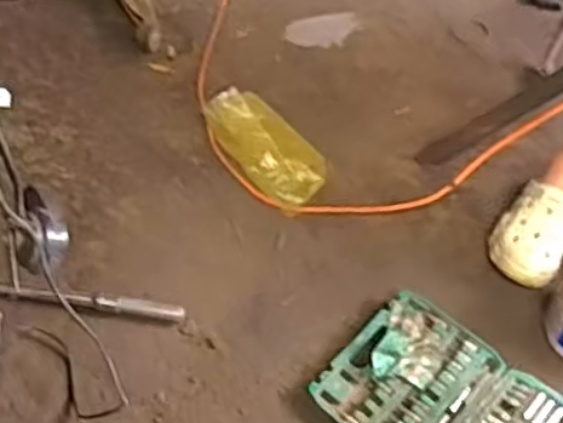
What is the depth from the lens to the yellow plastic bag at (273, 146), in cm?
131.3
